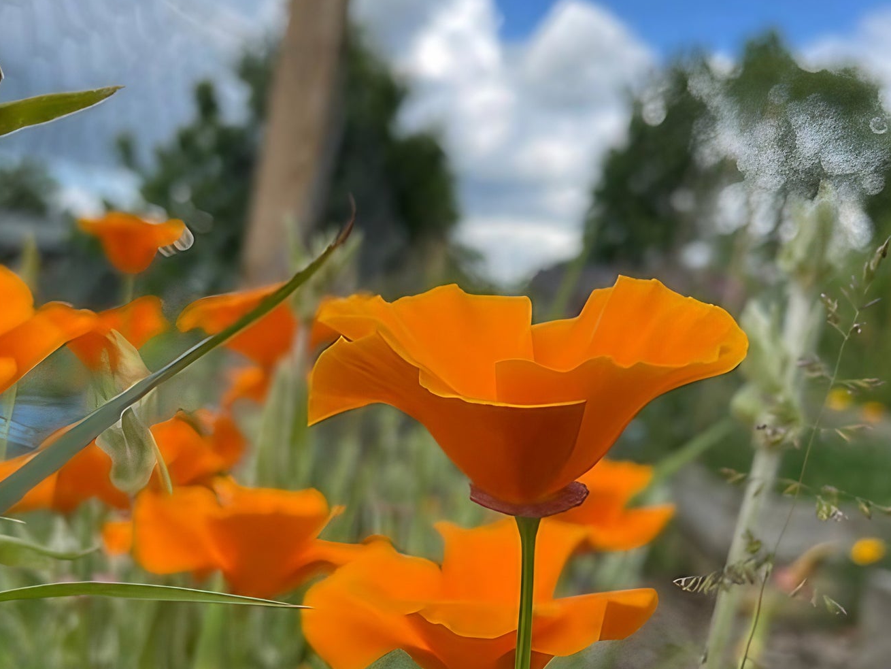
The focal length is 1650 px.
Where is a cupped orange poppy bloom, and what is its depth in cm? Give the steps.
Position in the image: (519, 373)
Opposite edges: (313, 381), (741, 356)
Span in the image = sqrt((741 - 313)^2 + (381 - 356)^2) = 429 px
Physical span ≈ 7.7 cm
Distance = focal length * physical span / span in the image = 1650 * 7.7 / 429 = 29.6 cm
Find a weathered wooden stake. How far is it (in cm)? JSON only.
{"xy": [303, 87], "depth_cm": 178.0}
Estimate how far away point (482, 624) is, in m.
0.30
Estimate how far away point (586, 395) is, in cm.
29.1
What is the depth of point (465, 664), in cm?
30.5
